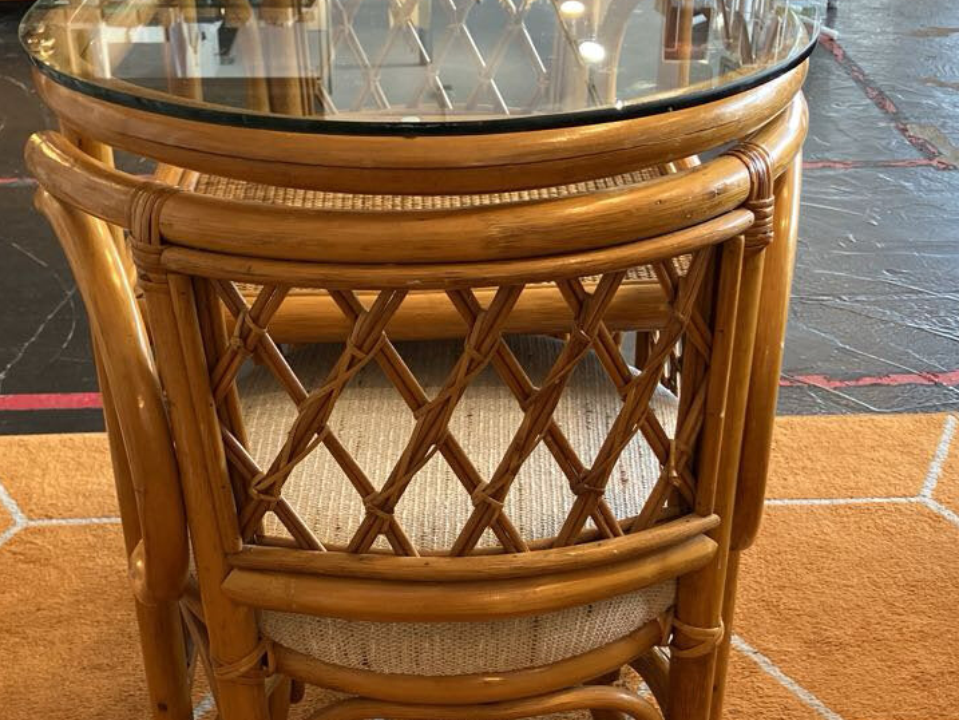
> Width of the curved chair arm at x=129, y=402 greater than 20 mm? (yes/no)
yes
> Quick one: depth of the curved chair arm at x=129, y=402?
180.6 cm
